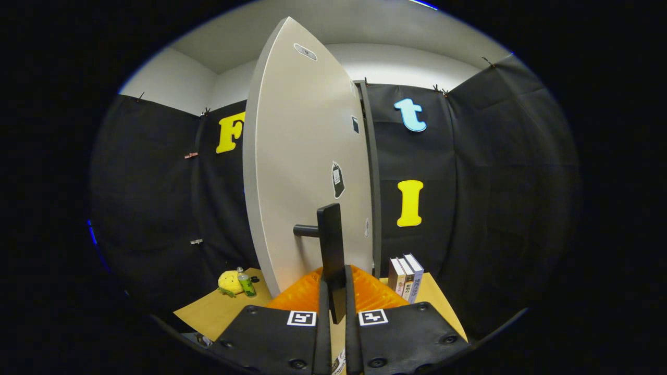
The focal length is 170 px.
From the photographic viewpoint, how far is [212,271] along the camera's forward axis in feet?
3.019

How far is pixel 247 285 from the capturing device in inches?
24.08

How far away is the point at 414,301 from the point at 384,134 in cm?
96.7

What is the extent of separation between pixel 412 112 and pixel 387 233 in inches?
32.87

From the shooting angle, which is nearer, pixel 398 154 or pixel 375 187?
pixel 375 187

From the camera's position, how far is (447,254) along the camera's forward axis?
2.968ft

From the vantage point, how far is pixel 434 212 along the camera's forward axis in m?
0.876

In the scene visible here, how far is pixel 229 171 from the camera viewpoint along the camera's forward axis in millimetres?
908

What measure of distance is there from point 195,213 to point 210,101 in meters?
1.091

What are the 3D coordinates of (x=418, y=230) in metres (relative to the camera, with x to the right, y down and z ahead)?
(0.472, 0.244, 0.893)

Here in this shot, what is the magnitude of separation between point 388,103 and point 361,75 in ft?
1.065

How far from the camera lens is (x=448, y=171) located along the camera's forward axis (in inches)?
33.35

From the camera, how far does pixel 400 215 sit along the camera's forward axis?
89.5cm

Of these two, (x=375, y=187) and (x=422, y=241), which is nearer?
(x=375, y=187)

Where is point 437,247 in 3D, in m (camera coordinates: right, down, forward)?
(0.625, 0.383, 0.889)

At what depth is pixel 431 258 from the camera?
89.9cm

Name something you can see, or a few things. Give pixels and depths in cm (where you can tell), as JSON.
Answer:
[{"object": "small green bottle", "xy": [246, 284], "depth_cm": 61.0}, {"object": "tan tabletop", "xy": [219, 312]}]
